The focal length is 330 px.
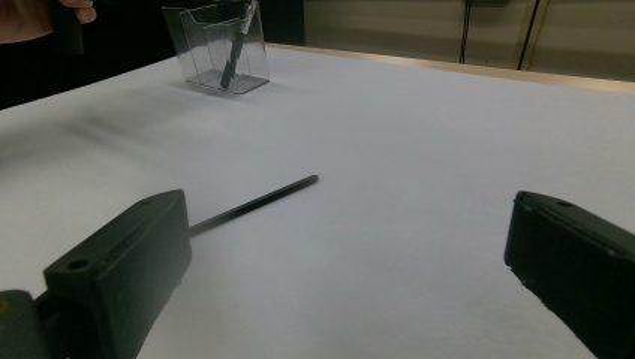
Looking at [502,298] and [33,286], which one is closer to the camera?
[502,298]

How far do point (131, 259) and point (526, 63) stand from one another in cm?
157.6

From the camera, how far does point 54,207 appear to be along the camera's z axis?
25.8cm

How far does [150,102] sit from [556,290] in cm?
46.3

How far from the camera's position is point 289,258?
0.20 meters

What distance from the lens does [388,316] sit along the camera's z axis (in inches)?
6.32

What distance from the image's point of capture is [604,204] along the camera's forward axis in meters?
0.21

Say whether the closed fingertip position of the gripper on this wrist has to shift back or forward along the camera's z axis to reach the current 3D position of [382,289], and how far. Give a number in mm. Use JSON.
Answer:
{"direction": "forward", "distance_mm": 61}

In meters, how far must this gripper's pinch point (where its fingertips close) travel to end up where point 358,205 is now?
0.12

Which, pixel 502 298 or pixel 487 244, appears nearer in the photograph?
pixel 502 298

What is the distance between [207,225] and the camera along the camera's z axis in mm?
226

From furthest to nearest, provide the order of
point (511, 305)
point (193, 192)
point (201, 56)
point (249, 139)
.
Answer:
point (201, 56) → point (249, 139) → point (193, 192) → point (511, 305)

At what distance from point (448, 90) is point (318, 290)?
11.88 inches

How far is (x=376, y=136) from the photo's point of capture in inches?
11.96

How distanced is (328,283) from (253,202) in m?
0.09

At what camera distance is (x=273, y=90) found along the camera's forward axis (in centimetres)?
42.2

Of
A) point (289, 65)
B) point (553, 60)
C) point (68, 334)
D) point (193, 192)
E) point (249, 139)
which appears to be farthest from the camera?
point (553, 60)

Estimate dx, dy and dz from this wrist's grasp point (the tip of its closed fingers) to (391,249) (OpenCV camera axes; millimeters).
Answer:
(36, 36, 83)

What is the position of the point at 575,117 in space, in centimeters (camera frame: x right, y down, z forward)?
(24.2, -5.7, 30.1)

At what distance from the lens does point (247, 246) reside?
0.679ft

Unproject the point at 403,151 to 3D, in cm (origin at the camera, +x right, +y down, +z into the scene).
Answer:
(7.4, -2.3, 27.9)

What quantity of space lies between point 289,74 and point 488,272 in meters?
0.38

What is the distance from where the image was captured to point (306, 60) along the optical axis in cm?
51.7

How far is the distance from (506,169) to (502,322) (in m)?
0.13

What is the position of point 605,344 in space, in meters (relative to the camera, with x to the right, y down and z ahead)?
(0.059, 0.034, 0.066)

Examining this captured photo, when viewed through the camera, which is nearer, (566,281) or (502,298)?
(566,281)

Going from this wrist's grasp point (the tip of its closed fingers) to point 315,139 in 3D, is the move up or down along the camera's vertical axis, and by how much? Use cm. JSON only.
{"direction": "up", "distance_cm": 4.4}
